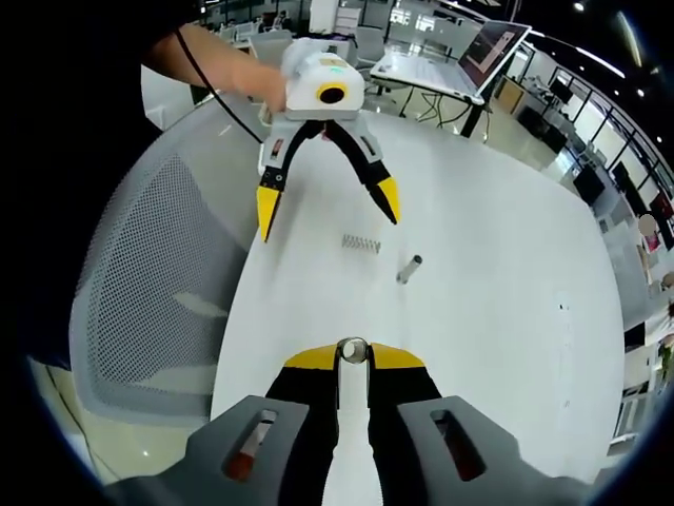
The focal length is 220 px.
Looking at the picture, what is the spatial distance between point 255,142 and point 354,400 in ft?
1.270

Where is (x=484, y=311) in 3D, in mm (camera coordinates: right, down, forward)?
(204, 93, 275)

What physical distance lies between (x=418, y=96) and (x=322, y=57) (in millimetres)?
2722

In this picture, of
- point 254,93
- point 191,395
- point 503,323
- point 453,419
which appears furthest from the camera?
point 503,323

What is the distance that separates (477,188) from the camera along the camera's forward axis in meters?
0.412

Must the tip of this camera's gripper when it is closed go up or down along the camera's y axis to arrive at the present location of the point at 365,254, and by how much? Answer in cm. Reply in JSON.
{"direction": "up", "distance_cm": 5.4}

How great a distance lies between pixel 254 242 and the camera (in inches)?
11.45

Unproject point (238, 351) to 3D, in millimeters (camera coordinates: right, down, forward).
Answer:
(-126, 120, 218)

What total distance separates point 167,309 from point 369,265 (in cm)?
26.1

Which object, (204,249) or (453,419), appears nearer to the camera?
(453,419)

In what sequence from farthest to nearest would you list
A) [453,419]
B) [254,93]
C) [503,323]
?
1. [503,323]
2. [254,93]
3. [453,419]

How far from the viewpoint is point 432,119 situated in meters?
1.850

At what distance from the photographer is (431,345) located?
24.7 centimetres

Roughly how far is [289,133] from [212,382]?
31.7 centimetres

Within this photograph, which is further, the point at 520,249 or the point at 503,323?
the point at 520,249

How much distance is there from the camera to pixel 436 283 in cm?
29.1

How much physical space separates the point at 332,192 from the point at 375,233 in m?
0.099

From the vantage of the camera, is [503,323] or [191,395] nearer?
[191,395]

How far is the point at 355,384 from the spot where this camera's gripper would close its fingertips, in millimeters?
128

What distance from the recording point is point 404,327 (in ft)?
0.841

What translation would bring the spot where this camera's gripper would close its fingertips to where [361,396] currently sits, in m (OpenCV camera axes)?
(0.013, 0.104, 0.084)

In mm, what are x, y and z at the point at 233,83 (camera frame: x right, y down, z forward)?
(-148, -214, 203)

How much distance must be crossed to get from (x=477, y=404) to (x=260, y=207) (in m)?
0.353

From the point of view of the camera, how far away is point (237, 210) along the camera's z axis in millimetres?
296

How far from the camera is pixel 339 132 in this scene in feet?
0.725

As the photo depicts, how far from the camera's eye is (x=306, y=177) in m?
0.363

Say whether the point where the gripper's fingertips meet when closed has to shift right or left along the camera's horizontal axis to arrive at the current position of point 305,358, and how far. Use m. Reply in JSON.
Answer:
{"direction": "left", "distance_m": 0.022}
